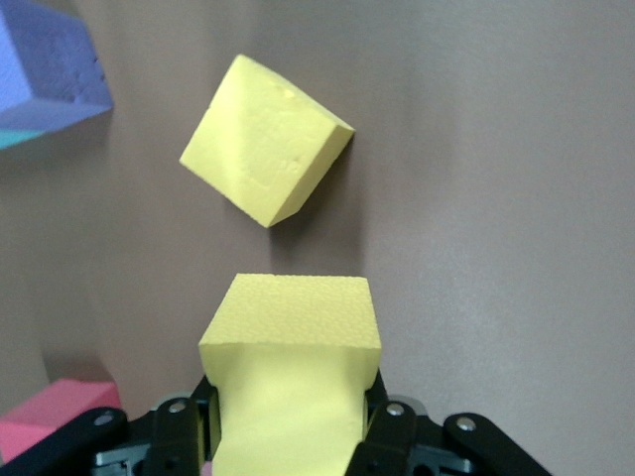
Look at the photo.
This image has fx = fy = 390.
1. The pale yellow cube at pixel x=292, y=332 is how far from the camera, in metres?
Maybe 0.13 metres.
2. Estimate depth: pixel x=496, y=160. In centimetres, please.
22 centimetres.
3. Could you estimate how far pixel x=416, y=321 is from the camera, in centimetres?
Pixel x=416, y=321 sits about 25 centimetres away.
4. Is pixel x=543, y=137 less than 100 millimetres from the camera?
no
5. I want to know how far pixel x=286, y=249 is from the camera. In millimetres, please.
Roughly 262 millimetres from the viewpoint.
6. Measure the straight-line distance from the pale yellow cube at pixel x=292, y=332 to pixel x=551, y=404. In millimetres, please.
Roughly 208 millimetres in a straight line.
